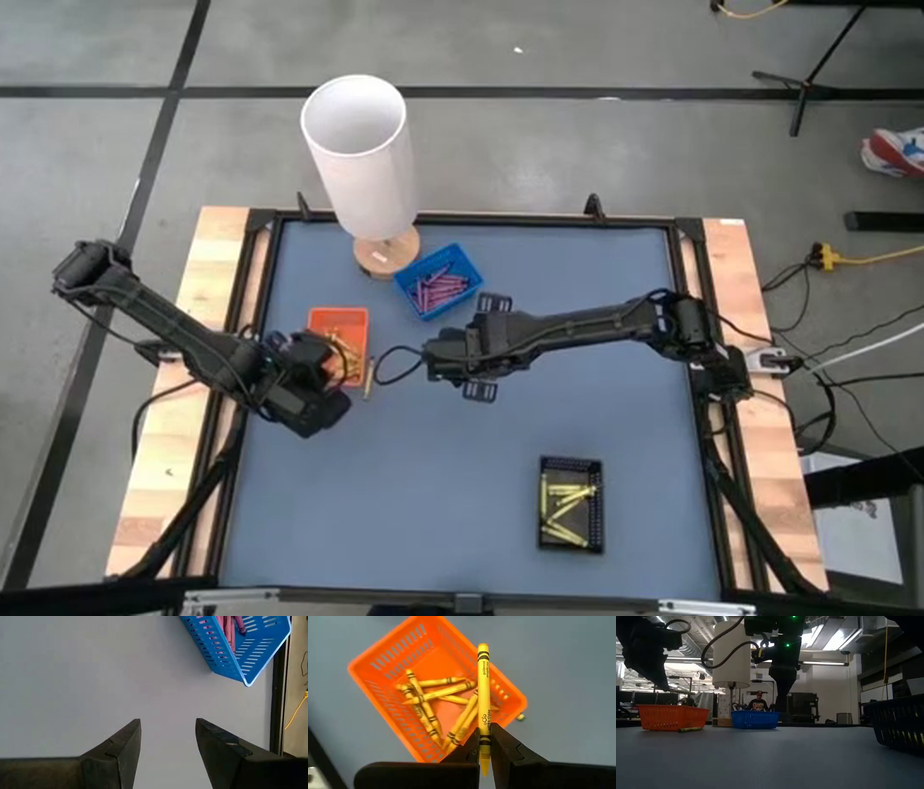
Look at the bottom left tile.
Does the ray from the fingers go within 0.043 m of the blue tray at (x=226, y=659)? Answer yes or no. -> No
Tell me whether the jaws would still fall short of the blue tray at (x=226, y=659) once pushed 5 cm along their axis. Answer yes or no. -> Yes
